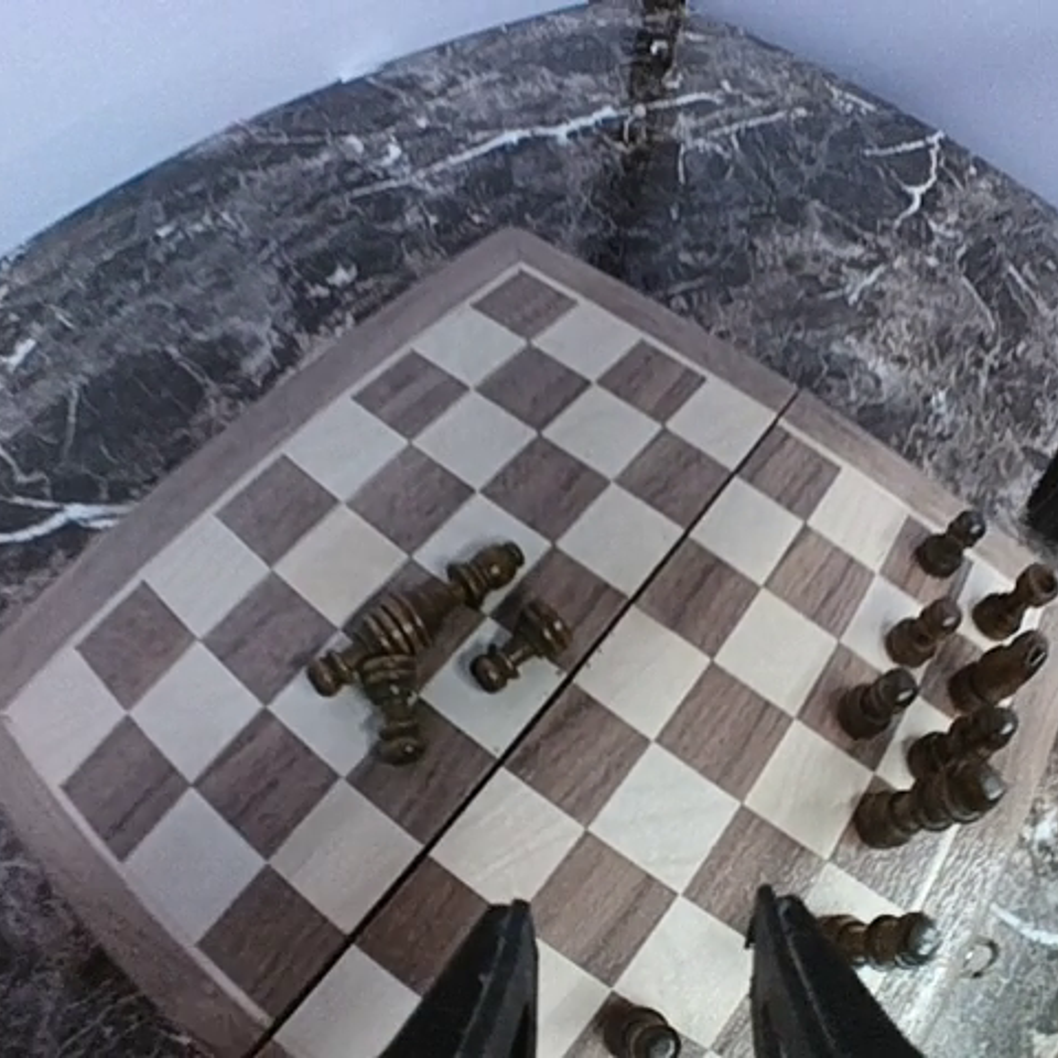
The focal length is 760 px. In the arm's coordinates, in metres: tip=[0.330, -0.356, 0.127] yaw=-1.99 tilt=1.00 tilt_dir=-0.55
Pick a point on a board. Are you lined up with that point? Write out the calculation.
Board: at (285, 882)
Going straight down, the gripper lands at: (573, 947)
Error right in the picture ~ -0.073 m
Error up in the picture ~ 0.010 m
Picture right, in the arm's axes = (cos(yaw), sin(yaw)) = (cos(-1.99), sin(-1.99)) = (-0.407, -0.913)
Picture up, in the arm's axes = (-sin(yaw), cos(yaw)) = (0.913, -0.407)
Move = error right * picture right + error up * picture up = -0.073 * (-0.407, -0.913) + 0.010 * (0.913, -0.407) = (0.039, 0.063) m
Target = tip + move = (0.330, -0.356) + (0.039, 0.063) = (0.369, -0.293) m
Distance to move = sqrt(0.039**2 + 0.063**2) = 0.074 m
Lined up (within 0.02 m)? 0.074 >= 0.02, so no
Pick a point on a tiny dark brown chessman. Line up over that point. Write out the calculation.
Tiny dark brown chessman: at (1001, 611)
Going straight down, the gripper lands at: (573, 947)
Error right in the picture ~ 0.138 m
Error up in the picture ~ 0.096 m
Picture right, in the arm's axes = (cos(yaw), sin(yaw)) = (cos(-1.99), sin(-1.99)) = (-0.407, -0.913)
Picture up, in the arm's axes = (-sin(yaw), cos(yaw)) = (0.913, -0.407)
Move = error right * picture right + error up * picture up = 0.138 * (-0.407, -0.913) + 0.096 * (0.913, -0.407) = (0.031, -0.165) m
Target = tip + move = (0.330, -0.356) + (0.031, -0.165) = (0.361, -0.521) m
Distance to move = sqrt(0.031**2 + (-0.165)**2) = 0.168 m
Lined up already (within 0.02 m)? 0.168 >= 0.02, so no
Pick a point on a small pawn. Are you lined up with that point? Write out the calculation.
Small pawn: at (869, 706)
Going straight down, the gripper lands at: (573, 947)
Error right in the picture ~ 0.080 m
Error up in the picture ~ 0.063 m
Picture right, in the arm's axes = (cos(yaw), sin(yaw)) = (cos(-1.99), sin(-1.99)) = (-0.407, -0.913)
Picture up, in the arm's axes = (-sin(yaw), cos(yaw)) = (0.913, -0.407)
Move = error right * picture right + error up * picture up = 0.080 * (-0.407, -0.913) + 0.063 * (0.913, -0.407) = (0.025, -0.099) m
Target = tip + move = (0.330, -0.356) + (0.025, -0.099) = (0.355, -0.455) m
Distance to move = sqrt(0.025**2 + (-0.099)**2) = 0.102 m
Lined up (within 0.02 m)? 0.102 >= 0.02, so no
